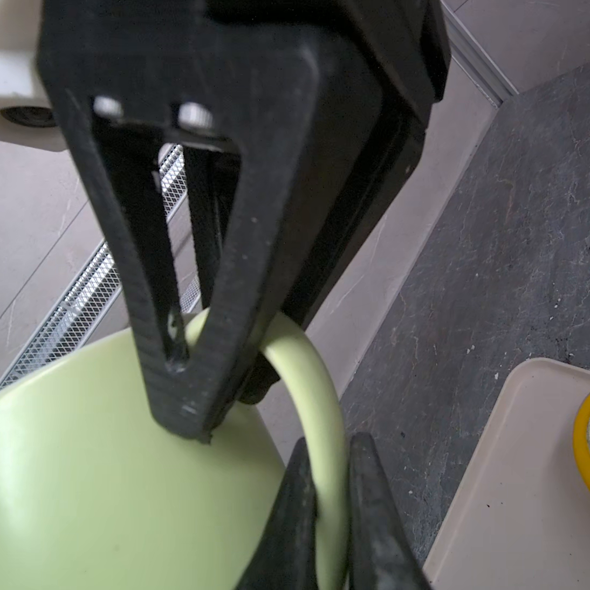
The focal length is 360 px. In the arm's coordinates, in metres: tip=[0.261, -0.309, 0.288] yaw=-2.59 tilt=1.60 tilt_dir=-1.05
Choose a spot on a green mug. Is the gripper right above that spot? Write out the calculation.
Green mug: pixel (69, 480)
Going straight down, the gripper lands at: (332, 463)
Gap right in the image ≈ -0.019 m
Gap up in the image ≈ -0.016 m
Image right, in the arm's axes = (cos(yaw), sin(yaw)) = (cos(-2.59), sin(-2.59)) = (-0.852, -0.524)
Image up, in the arm's axes = (-sin(yaw), cos(yaw)) = (0.524, -0.852)
Move = gap right × image right + gap up × image up = -0.019 × (-0.852, -0.524) + (-0.016) × (0.524, -0.852) = (0.008, 0.024) m
Goal = tip + move = (0.261, -0.309) + (0.008, 0.024) = (0.269, -0.285) m
Length of the move = √(0.008² + 0.024²) = 0.025 m
Lined up (within 0.02 m)? 0.025 ≥ 0.02, so no
